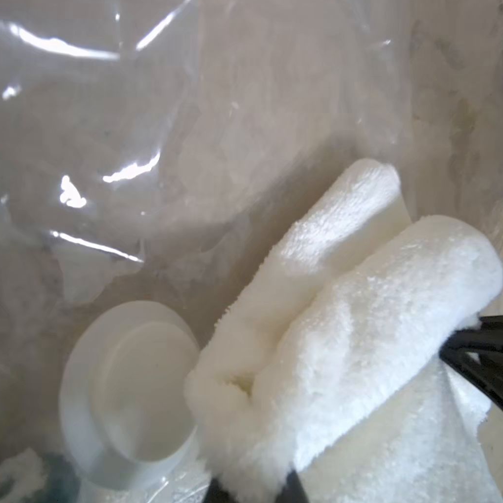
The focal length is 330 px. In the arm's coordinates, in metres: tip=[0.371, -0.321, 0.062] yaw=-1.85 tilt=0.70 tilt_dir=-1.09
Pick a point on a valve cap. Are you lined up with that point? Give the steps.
Valve cap: pixel (131, 394)
Spot straight below the gripper: (195, 403)
Error right in the image ≈ -0.026 m
Error up in the image ≈ 0.009 m
Image right, in the arm's axes = (cos(yaw), sin(yaw)) = (cos(-1.85), sin(-1.85)) = (-0.276, -0.961)
Image up, in the arm's axes = (-sin(yaw), cos(yaw)) = (0.961, -0.276)
Move = error right · image right + error up · image up = -0.026 · (-0.276, -0.961) + 0.009 · (0.961, -0.276) = (0.016, 0.023) m
Target = tip + move = (0.371, -0.321) + (0.016, 0.023) = (0.387, -0.298) m
Length of the move = √(0.016² + 0.023²) = 0.028 m
Lined up (within 0.02 m)? 0.028 ≥ 0.02, so no
